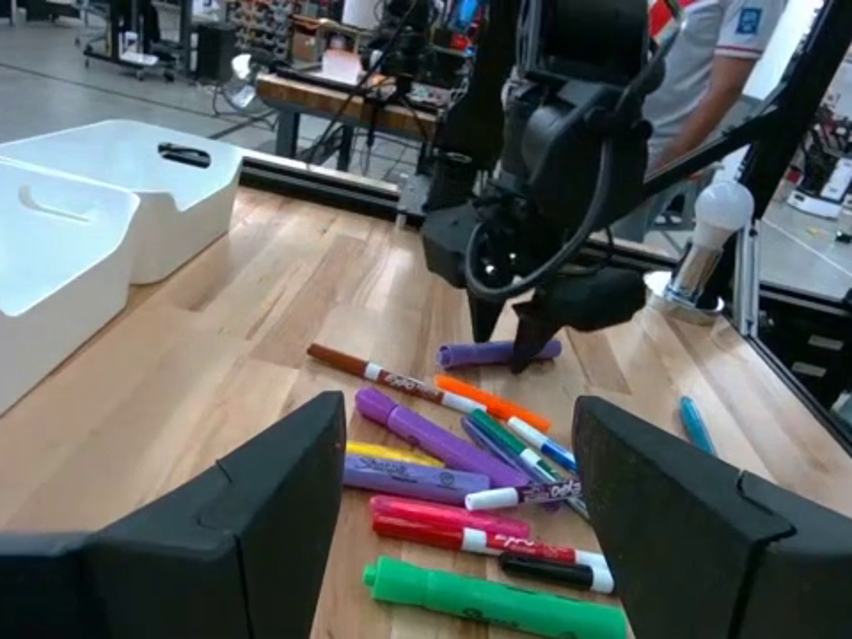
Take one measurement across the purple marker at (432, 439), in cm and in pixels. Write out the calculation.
Physical span ≈ 11.5 cm
Edges: (355, 396), (515, 486)
Span in the image = √((515 − 355)² + (486 − 396)²) = 184 px
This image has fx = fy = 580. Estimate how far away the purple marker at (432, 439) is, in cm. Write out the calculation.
Depth = focal length × physical span / span in the image = 580 × 11.5 / 184 = 36.2 cm
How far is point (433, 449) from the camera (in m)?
0.35
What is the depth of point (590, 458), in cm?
9.9
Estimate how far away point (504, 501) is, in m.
0.32
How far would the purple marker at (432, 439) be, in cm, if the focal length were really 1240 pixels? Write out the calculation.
Depth = focal length × physical span / span in the image = 1240 × 11.5 / 184 = 77.5 cm
